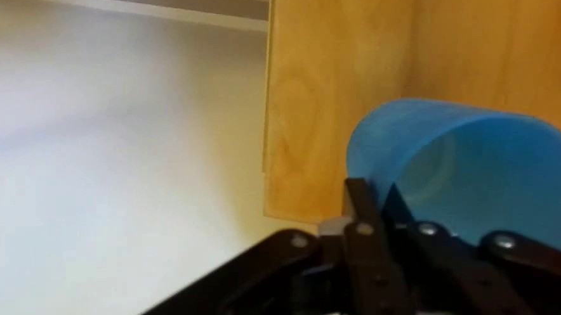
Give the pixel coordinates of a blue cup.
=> (x=431, y=122)
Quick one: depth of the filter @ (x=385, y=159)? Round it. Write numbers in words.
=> not in view
